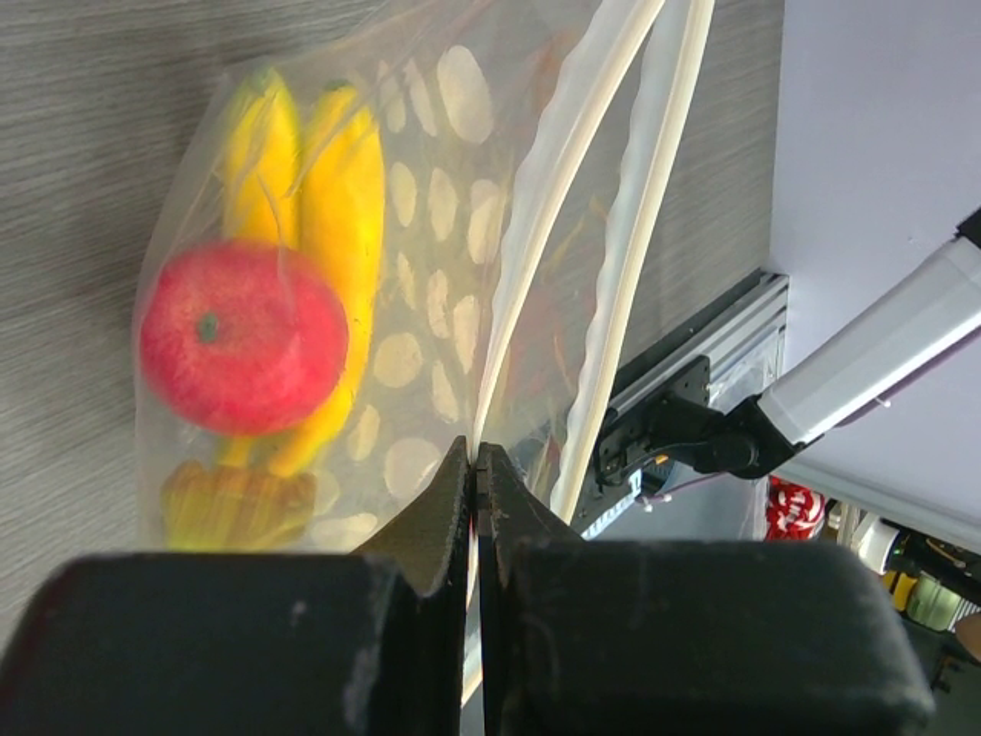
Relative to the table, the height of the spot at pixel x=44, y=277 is 0 cm.
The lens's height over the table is 31 cm.
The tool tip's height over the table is 21 cm.
